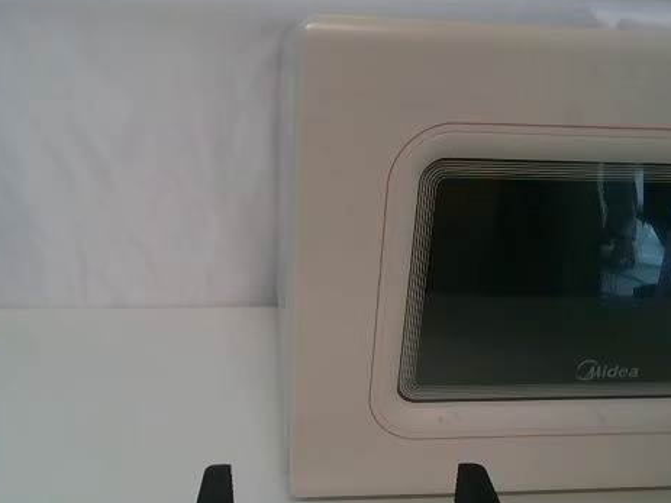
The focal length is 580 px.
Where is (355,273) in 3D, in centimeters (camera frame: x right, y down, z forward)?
(0.9, 1.0, 26.0)

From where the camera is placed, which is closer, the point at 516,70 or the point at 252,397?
the point at 516,70

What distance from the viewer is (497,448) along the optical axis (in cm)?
30.8

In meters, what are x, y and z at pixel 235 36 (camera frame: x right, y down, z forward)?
(-0.084, -0.179, 0.486)

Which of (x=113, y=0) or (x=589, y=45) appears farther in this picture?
(x=113, y=0)

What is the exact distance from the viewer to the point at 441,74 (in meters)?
0.232

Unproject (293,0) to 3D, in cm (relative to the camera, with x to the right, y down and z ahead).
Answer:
(-3.5, -20.7, 48.5)

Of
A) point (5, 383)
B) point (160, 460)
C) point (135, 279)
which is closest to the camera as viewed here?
point (160, 460)

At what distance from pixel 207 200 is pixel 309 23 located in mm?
333

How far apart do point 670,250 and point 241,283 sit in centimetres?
39.1

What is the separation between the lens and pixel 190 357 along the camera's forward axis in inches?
19.06

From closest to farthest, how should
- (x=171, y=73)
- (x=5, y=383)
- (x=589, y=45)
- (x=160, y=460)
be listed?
(x=589, y=45), (x=160, y=460), (x=5, y=383), (x=171, y=73)

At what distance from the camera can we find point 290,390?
284 mm

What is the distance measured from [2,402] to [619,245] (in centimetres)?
41.7

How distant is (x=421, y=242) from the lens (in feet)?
0.856

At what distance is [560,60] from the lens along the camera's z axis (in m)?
0.235

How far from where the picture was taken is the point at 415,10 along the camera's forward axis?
1.658 ft

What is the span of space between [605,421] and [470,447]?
0.243ft

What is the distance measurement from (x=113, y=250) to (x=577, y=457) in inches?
16.85

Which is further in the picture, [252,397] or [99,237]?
[99,237]

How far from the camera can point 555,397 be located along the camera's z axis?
0.305m

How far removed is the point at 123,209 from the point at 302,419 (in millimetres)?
324

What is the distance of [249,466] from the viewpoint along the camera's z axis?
14.50 inches
